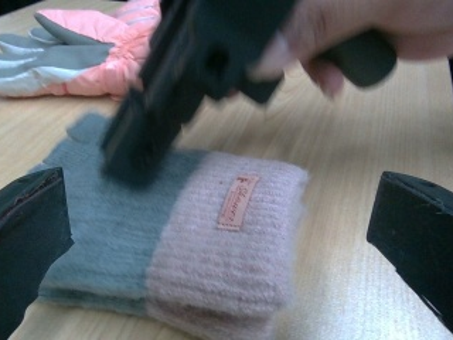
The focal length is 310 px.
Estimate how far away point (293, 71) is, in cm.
29.2
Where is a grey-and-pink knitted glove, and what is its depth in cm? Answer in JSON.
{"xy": [187, 234], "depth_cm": 12.5}
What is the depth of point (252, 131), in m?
0.228
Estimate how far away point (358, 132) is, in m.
0.220
